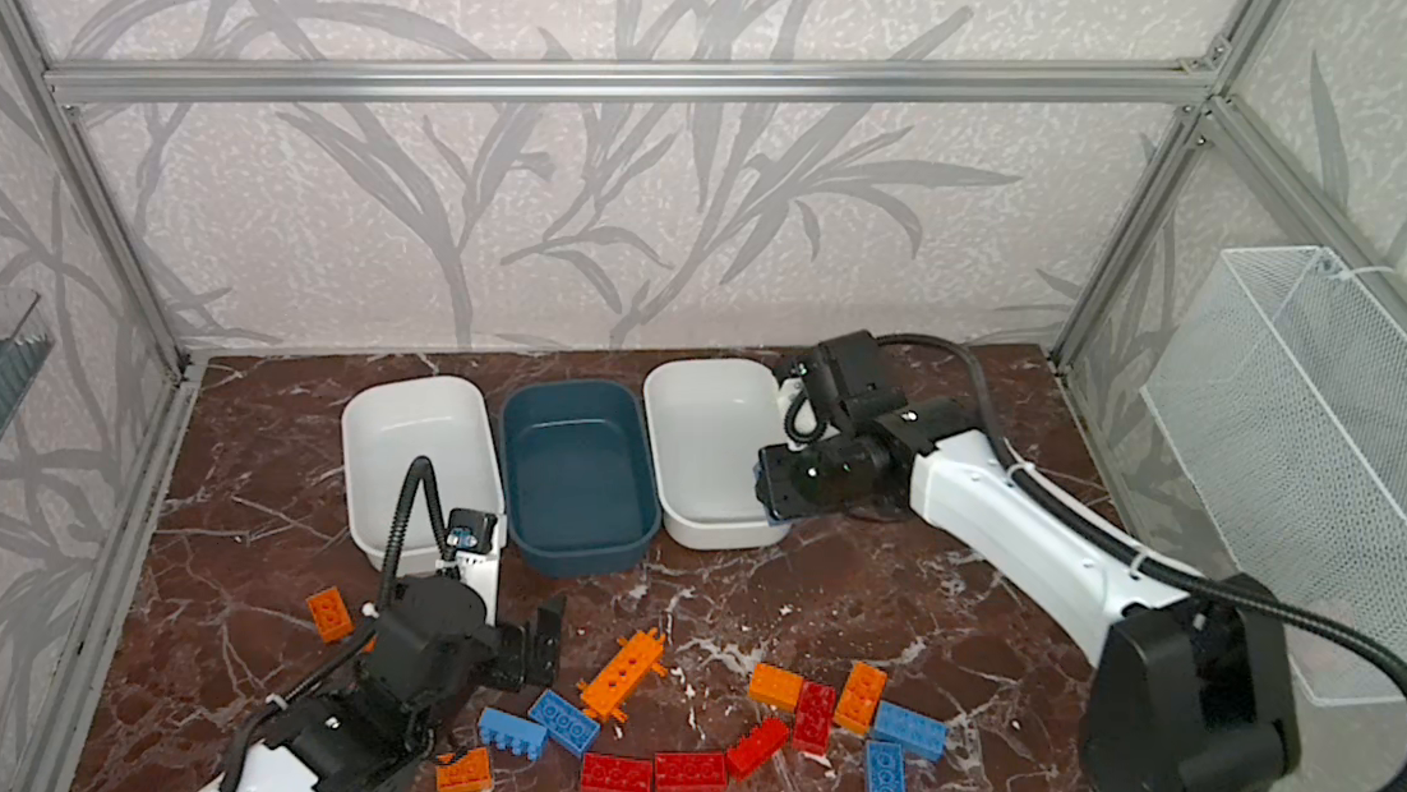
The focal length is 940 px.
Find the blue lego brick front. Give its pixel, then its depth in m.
(886, 778), 0.863 m
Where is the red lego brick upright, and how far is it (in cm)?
(816, 705), 91.3 cm
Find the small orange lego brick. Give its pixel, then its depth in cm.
(324, 607), 97.4 cm
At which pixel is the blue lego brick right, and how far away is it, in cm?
(899, 727), 89.0 cm
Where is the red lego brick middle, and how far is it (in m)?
(676, 774), 0.871 m
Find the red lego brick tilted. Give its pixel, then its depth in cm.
(750, 753), 87.6 cm
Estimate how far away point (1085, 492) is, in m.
1.096
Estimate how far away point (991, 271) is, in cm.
118.3
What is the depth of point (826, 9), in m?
0.928
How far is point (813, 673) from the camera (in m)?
0.949
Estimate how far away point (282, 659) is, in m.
0.955
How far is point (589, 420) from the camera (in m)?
1.154
